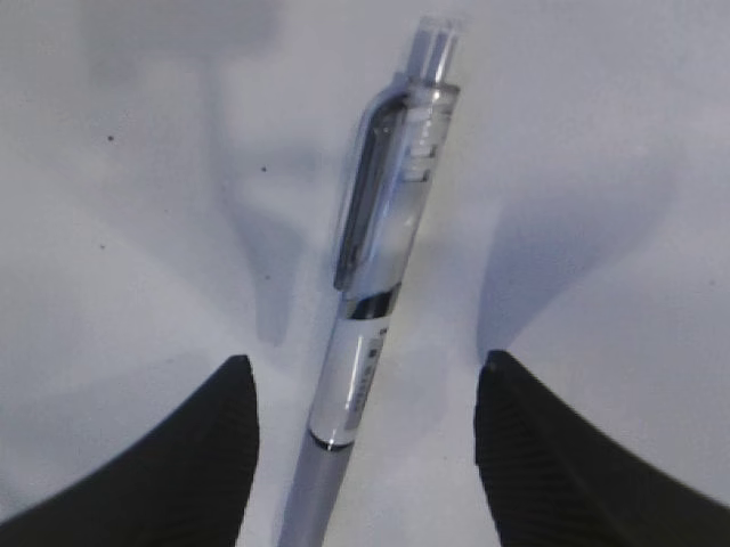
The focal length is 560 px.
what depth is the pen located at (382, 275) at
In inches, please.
Approximately 4.7in.
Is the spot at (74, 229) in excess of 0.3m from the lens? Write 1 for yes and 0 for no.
0
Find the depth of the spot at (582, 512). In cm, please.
The camera is 6.8cm from the spot at (582, 512).
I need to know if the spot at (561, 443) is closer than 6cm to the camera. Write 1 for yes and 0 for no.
0
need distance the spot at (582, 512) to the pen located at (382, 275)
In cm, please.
Roughly 6.1cm in a straight line.
